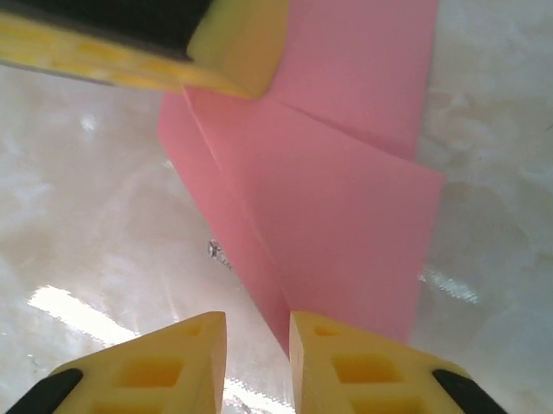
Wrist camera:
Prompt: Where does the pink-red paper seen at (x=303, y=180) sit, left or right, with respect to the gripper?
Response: right

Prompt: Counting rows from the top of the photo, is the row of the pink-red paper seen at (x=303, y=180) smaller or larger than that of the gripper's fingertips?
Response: smaller

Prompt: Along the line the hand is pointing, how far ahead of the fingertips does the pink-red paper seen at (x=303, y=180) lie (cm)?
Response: around 6.3 centimeters

